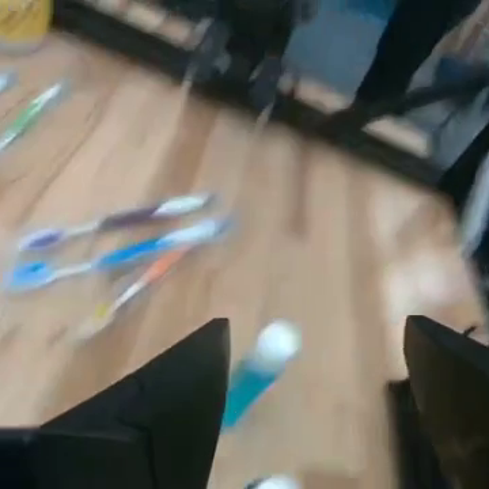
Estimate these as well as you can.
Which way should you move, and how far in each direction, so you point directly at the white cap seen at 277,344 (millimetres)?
left by 13 mm, down by 79 mm
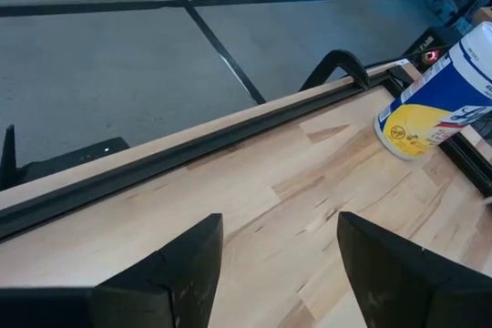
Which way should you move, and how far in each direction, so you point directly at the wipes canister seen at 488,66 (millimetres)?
right by 292 mm, up by 48 mm
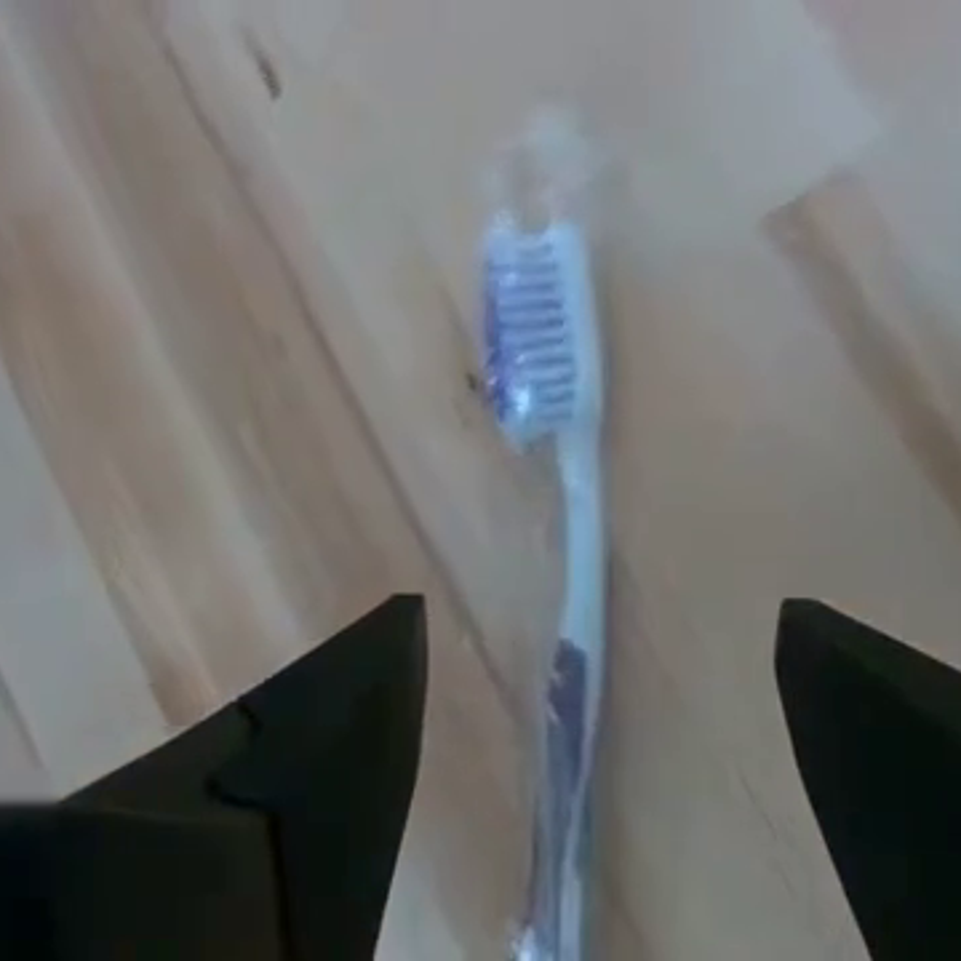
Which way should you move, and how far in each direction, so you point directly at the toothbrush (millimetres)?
left by 8 mm, up by 34 mm
